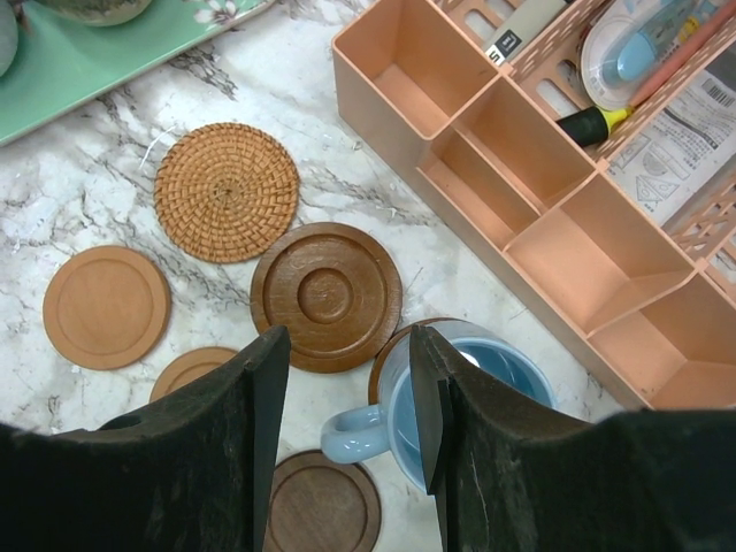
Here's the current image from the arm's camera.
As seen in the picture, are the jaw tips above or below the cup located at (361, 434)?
In the picture, the jaw tips are above the cup located at (361, 434).
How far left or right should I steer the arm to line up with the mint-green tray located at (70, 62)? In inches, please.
Just about 8.6 in left.
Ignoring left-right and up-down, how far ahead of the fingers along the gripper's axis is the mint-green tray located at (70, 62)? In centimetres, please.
Still 26.8 cm.
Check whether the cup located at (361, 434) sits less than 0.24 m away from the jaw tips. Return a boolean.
true
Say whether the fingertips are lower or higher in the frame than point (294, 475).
In the frame, the fingertips appear higher than point (294, 475).
